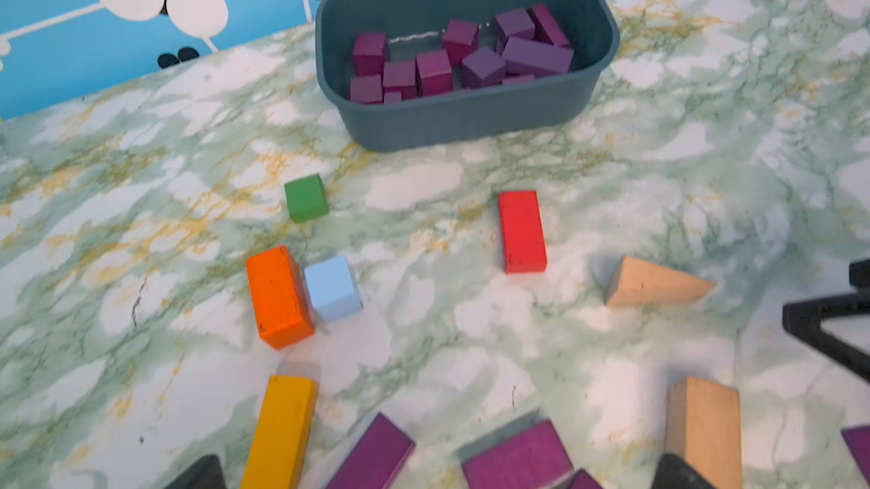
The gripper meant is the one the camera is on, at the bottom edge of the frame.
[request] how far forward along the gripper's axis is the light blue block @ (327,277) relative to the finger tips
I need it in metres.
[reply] 0.193
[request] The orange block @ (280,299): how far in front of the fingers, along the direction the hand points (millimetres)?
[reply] 183
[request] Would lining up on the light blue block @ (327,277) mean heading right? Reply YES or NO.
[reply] NO
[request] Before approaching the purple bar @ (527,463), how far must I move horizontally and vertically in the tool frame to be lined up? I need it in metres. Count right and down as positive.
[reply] +0.058, +0.142
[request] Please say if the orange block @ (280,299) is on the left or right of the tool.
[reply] left
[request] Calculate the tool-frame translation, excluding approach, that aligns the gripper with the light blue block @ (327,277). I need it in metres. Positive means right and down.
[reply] -0.070, +0.075
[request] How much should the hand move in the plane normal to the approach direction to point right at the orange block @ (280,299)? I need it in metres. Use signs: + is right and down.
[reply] -0.101, +0.085
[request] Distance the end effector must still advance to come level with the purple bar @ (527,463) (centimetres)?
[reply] 10.8
